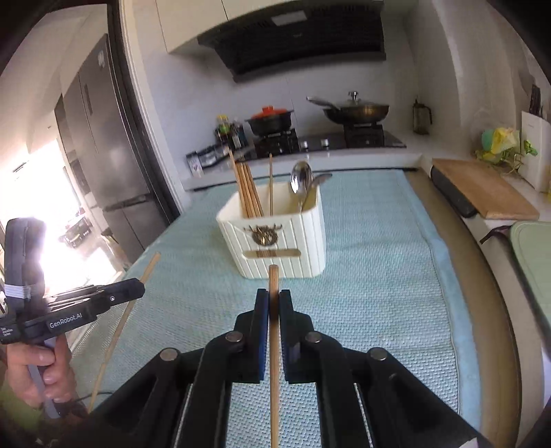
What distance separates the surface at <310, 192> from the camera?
0.356m
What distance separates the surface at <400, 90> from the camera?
0.809m
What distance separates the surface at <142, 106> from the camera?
0.659m
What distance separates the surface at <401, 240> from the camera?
0.361m
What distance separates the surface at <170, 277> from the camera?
0.441m
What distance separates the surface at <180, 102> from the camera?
0.866m
